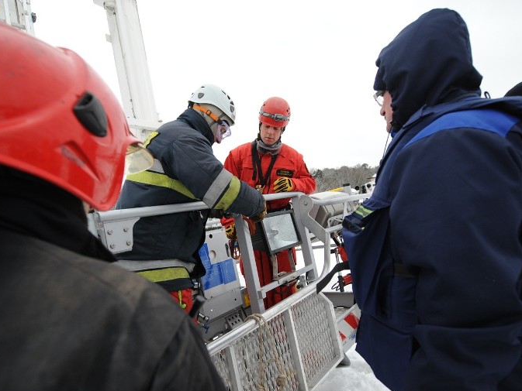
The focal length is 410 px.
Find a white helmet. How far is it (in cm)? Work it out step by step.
Position in the image: (215, 100)
Opposite edges: (196, 90), (236, 113)
Span in the image = sqrt((236 - 196)^2 + (113 - 90)^2) = 46 px
Physical span ≈ 23.7 cm
Distance from the camera = focal length * physical span / span in the image = 410 * 23.7 / 46 = 211.2 cm
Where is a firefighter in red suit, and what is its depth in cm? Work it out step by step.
Position in the image: (270, 179)
Opposite edges: (270, 98), (271, 306)
Span in the image = sqrt((271 - 270)^2 + (306 - 98)^2) = 208 px
Physical span ≈ 157.3 cm
Distance from the camera = focal length * physical span / span in the image = 410 * 157.3 / 208 = 310.1 cm
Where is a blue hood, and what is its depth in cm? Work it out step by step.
Position in the image: (428, 65)
Opposite edges: (392, 127), (464, 22)
Span in the image = sqrt((464 - 392)^2 + (127 - 22)^2) = 127 px
Physical span ≈ 35.8 cm
Distance from the camera = focal length * physical span / span in the image = 410 * 35.8 / 127 = 115.6 cm
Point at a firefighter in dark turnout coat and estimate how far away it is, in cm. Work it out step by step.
Position in the image: (184, 185)
Opposite edges: (160, 284), (214, 86)
Span in the image = sqrt((214 - 160)^2 + (284 - 86)^2) = 205 px
Physical span ≈ 90.9 cm
Distance from the camera = focal length * physical span / span in the image = 410 * 90.9 / 205 = 181.8 cm
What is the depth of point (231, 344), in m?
1.589
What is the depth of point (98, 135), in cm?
87.8
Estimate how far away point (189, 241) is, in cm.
187.2
